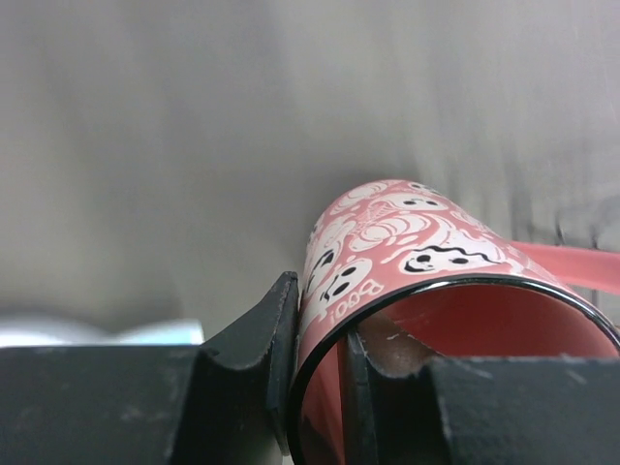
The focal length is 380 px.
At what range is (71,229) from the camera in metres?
0.192

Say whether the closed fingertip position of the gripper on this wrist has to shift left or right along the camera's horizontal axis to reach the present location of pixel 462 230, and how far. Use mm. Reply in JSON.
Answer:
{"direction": "right", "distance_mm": 44}

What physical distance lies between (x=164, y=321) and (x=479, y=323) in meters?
0.161

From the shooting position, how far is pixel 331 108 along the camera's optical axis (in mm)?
194

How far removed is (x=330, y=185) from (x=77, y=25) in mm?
140

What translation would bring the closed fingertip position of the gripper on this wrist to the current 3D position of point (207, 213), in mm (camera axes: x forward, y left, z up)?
(49, 57, 29)

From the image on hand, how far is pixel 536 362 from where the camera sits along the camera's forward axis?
0.033 m

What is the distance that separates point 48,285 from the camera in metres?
0.197

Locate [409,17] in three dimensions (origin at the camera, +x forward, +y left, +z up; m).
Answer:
(0.188, -0.047, 0.108)

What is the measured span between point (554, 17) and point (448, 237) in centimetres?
16.8

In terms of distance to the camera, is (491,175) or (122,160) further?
(491,175)

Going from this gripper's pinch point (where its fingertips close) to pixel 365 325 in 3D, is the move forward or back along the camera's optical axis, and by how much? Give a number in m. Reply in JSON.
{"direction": "back", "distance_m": 0.057}

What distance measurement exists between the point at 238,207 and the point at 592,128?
20.4 centimetres

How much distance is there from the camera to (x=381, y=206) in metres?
0.150

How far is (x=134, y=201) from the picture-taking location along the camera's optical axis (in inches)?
7.58

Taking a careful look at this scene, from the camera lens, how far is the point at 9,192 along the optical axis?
184mm

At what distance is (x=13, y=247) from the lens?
191mm

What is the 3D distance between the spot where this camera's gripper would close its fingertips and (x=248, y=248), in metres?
0.068

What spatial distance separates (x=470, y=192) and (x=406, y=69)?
3.00 inches

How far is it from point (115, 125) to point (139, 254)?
66mm

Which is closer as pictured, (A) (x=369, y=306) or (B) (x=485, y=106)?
(A) (x=369, y=306)

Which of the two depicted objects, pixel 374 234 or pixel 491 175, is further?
pixel 491 175

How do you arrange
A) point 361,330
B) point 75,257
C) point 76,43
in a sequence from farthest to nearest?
point 75,257 → point 76,43 → point 361,330

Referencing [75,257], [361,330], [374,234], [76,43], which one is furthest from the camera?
[75,257]

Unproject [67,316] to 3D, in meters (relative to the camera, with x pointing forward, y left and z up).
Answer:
(0.202, 0.133, -0.045)

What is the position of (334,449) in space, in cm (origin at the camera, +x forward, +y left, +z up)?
(12.0, -0.6, -6.9)

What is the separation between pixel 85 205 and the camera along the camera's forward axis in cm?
19.0
